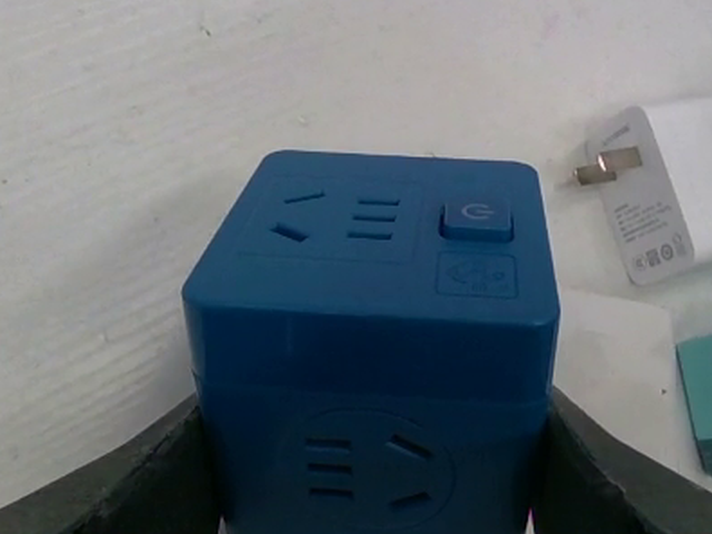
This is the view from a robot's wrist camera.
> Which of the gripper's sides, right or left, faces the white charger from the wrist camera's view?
right
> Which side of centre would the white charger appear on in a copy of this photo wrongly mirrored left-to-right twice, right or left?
right
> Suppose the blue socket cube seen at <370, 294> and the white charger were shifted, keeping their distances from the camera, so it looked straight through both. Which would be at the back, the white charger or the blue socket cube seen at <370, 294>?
the white charger
